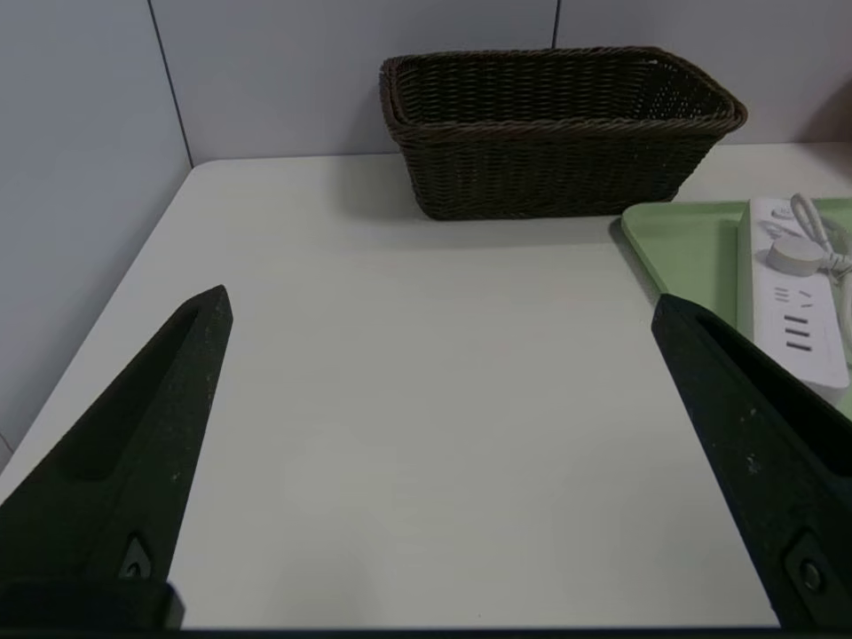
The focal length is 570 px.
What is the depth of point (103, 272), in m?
0.47
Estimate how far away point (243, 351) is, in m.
0.40
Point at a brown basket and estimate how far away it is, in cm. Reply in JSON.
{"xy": [552, 131], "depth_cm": 43.6}
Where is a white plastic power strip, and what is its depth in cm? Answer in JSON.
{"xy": [784, 303], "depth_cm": 36.8}
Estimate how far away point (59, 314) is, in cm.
40.6
